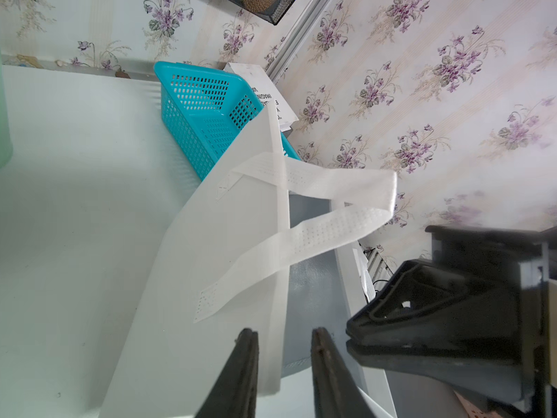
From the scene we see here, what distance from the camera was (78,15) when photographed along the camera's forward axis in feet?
1.42

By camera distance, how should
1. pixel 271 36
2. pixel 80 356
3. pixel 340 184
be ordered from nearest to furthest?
pixel 340 184 → pixel 80 356 → pixel 271 36

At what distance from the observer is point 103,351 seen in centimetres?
30.3

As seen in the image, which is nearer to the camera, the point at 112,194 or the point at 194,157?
the point at 112,194

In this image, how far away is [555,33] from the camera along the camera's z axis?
0.51m

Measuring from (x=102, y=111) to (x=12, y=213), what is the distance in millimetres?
228

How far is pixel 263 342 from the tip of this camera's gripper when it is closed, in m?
0.01

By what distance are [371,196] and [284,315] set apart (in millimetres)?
72

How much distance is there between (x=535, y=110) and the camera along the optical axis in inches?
21.88

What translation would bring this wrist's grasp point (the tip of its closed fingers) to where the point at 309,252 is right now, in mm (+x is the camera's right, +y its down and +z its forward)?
(13, -28, 28)

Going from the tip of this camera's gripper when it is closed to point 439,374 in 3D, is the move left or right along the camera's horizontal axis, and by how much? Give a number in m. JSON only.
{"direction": "right", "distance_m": 0.076}

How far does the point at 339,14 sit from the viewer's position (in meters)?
0.73

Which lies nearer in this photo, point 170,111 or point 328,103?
point 170,111

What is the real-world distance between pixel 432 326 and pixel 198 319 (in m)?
0.14

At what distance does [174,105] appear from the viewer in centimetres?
44.2

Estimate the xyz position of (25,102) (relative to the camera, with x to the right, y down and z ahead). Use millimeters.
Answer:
(-398, -157, 382)

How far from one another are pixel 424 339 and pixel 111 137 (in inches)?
21.02

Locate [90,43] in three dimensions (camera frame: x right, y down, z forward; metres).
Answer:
(-0.375, -0.311, 0.479)

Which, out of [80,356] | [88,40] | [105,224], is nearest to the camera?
[80,356]

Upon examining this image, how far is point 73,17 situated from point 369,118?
29.84 inches

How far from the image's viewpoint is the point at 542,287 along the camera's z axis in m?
0.12

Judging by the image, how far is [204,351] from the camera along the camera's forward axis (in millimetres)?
141

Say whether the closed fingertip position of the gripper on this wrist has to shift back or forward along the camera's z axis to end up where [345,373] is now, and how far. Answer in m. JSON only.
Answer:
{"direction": "back", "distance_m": 0.027}

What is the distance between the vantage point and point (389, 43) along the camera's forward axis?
682 mm

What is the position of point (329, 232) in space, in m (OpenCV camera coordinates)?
(0.027, 0.012, 0.124)

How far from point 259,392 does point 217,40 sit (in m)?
0.78
